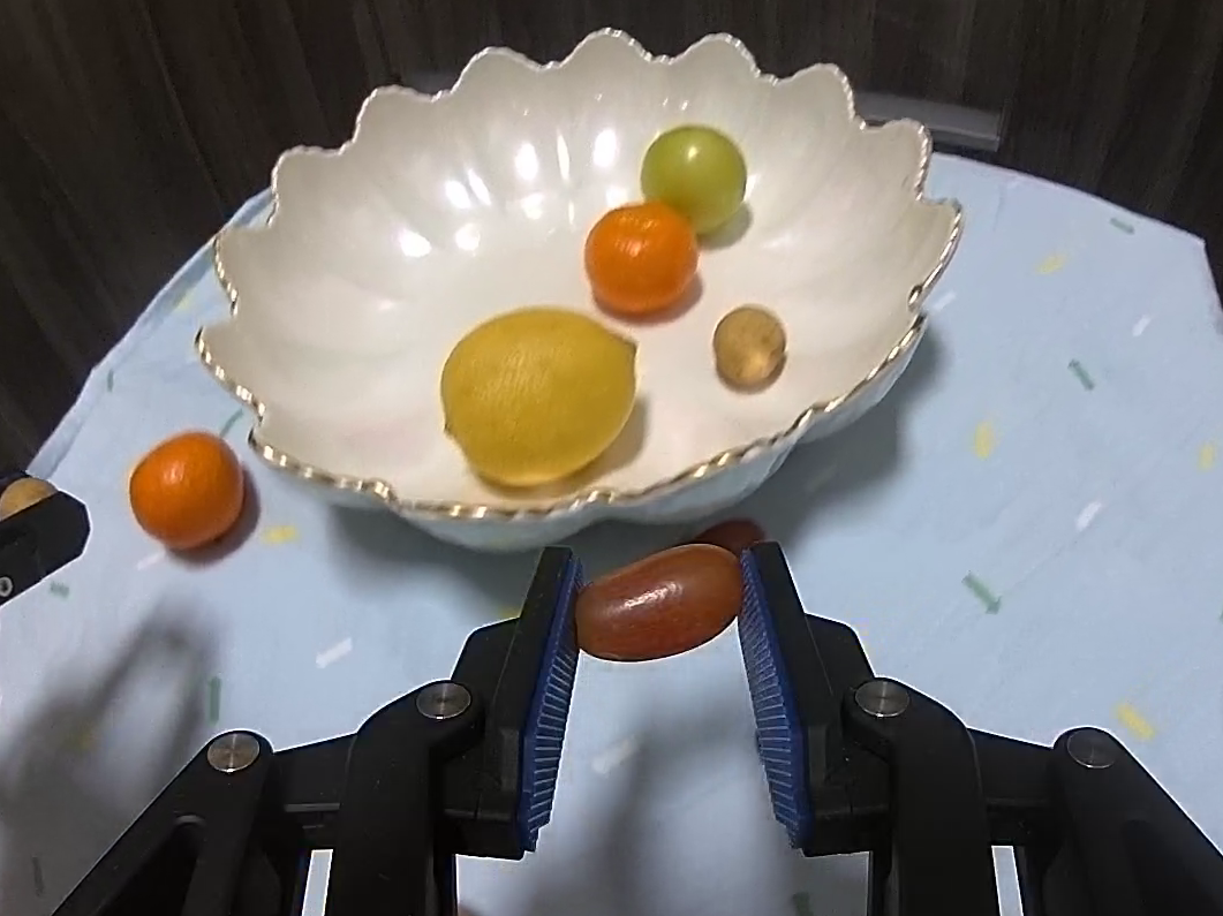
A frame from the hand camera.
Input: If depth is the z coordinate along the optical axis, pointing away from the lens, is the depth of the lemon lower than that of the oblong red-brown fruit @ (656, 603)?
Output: No
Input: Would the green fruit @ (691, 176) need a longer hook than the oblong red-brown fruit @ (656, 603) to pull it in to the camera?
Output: Yes
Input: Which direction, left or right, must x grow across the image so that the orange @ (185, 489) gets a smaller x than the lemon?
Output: Right
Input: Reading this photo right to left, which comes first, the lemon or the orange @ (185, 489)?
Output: The lemon
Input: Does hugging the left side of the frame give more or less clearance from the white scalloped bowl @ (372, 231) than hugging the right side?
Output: Less
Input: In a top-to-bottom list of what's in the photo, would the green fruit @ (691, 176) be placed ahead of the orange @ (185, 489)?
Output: Yes
